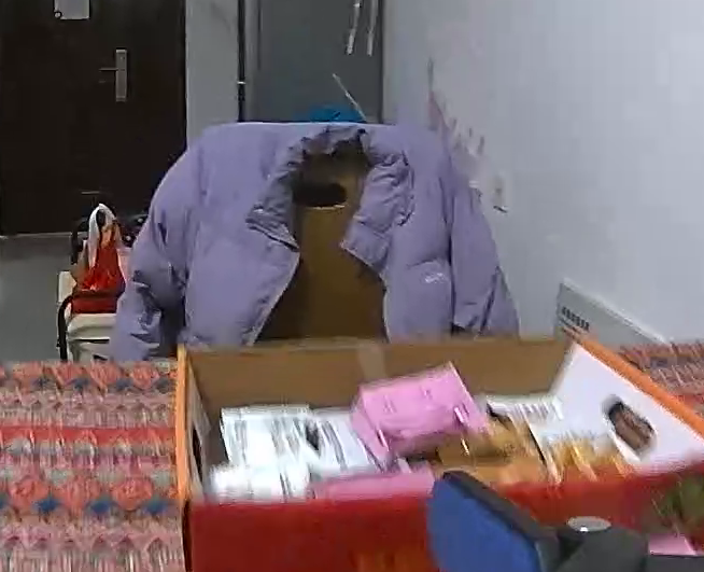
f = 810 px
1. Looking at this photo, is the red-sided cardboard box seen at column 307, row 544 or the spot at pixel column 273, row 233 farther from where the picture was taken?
The spot at pixel column 273, row 233
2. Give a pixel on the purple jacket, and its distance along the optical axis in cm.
column 233, row 229, 129.2 centimetres
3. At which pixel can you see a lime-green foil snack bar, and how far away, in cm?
No lime-green foil snack bar in this image
